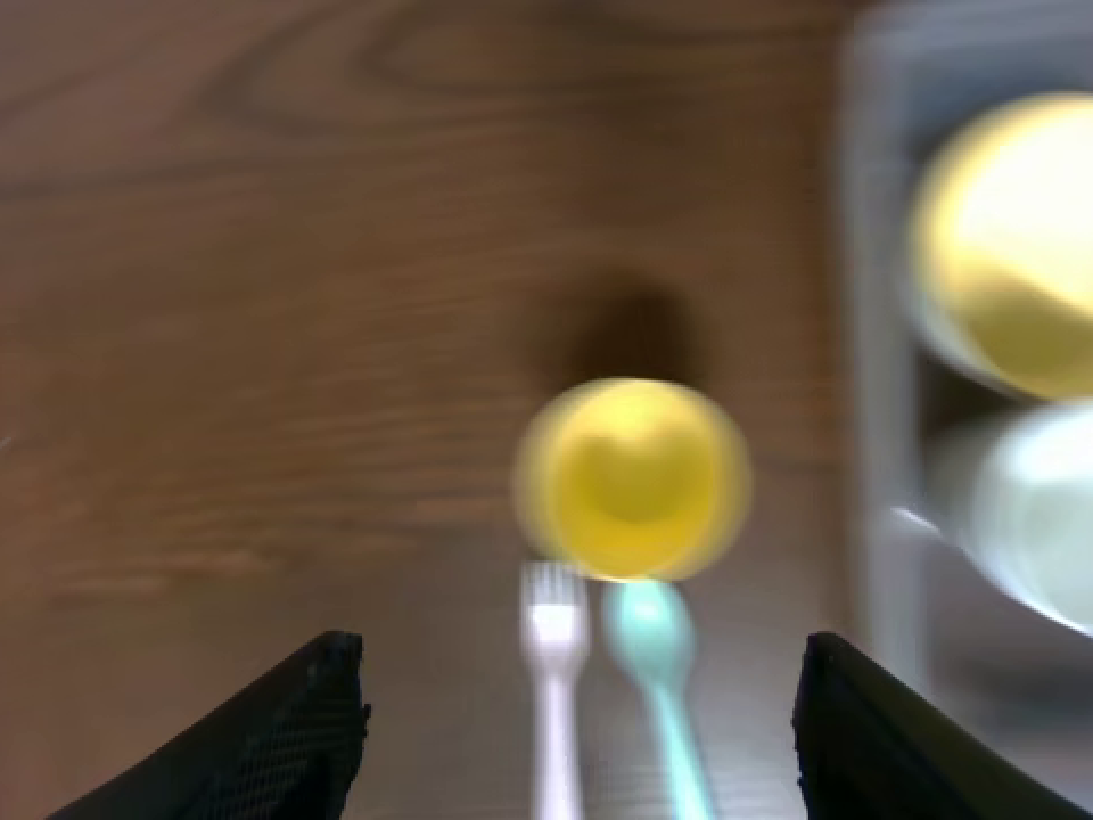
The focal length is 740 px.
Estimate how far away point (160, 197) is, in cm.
39.1
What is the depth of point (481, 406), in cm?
36.9
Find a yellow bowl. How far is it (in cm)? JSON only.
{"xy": [631, 486], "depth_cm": 28.9}
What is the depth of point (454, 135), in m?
0.38
